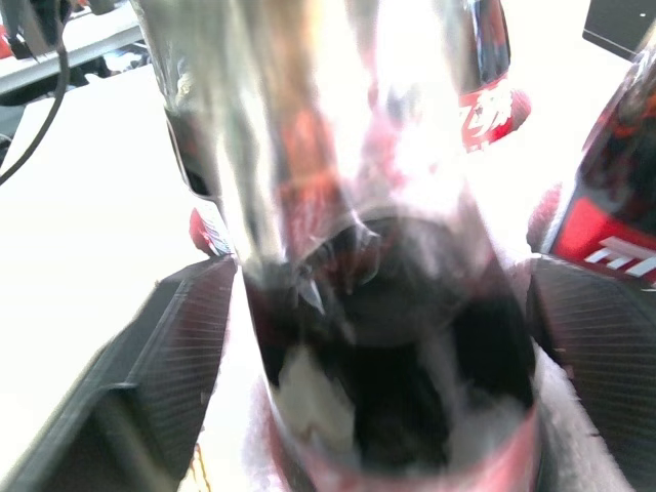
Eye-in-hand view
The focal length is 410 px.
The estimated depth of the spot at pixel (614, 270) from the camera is 7.7 centimeters.
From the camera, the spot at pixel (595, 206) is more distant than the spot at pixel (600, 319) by 2.2 centimeters.
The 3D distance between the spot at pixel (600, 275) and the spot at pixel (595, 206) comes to 2.8 centimeters.
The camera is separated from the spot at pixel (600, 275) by 7.5 centimeters.
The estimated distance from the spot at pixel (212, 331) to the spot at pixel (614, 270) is 7.8 centimeters.
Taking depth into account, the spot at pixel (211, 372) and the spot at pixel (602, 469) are 7.2 centimeters apart.
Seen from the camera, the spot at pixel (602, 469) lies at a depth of 7.0 centimeters.
